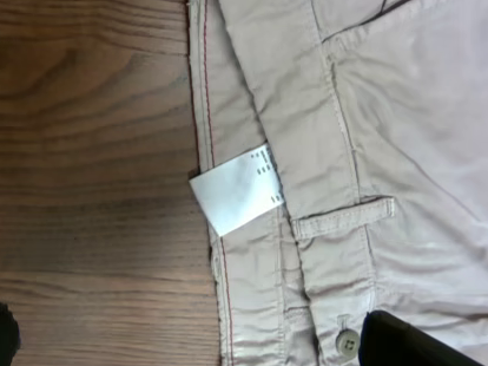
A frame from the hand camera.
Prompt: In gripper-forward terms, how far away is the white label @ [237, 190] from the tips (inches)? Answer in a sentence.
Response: Measured along the approach axis, the fingertips are short of the white label @ [237, 190] by 4.7 in.

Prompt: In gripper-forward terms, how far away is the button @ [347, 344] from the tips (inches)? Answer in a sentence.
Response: Measured along the approach axis, the fingertips are short of the button @ [347, 344] by 4.5 in.

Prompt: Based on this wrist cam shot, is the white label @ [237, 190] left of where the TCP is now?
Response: Nope.

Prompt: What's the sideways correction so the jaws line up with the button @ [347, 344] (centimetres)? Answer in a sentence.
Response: The left/right gap between the gripper fingers and the button @ [347, 344] measures 10.8 cm to the right.

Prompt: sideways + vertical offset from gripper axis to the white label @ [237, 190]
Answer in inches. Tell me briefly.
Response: It's 1.1 in to the right and 0.9 in down.

